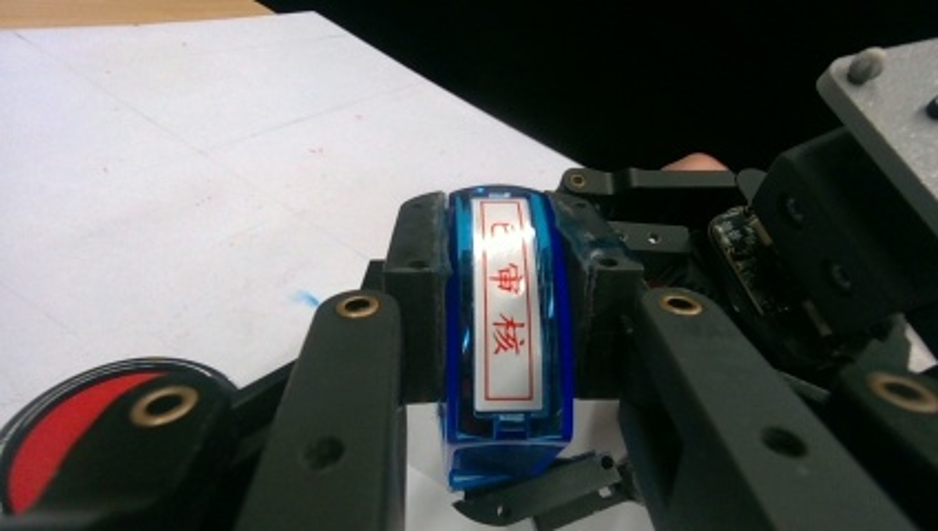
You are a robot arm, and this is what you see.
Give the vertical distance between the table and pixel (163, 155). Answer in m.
Its height is 0.000 metres.

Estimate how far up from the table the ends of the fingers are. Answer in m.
The drop is 0.116 metres.

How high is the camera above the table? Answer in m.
It's 0.175 metres up.

